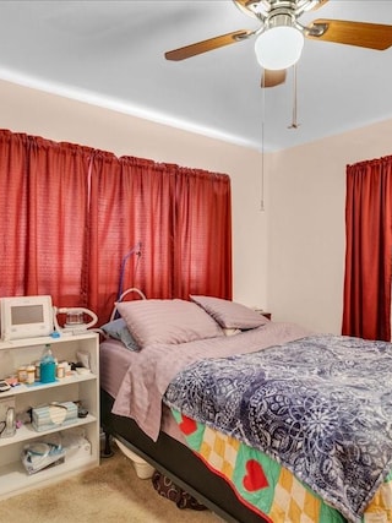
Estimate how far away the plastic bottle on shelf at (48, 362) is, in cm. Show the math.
Edges: (47, 344), (47, 383)
True size ≈ 23.3 cm
Size in the image = 383 - 344 = 39 px
Focal length ≈ 390 px
Distance = focal length · true size / size in the image = 390 · 23.3 / 39 = 233.0 cm
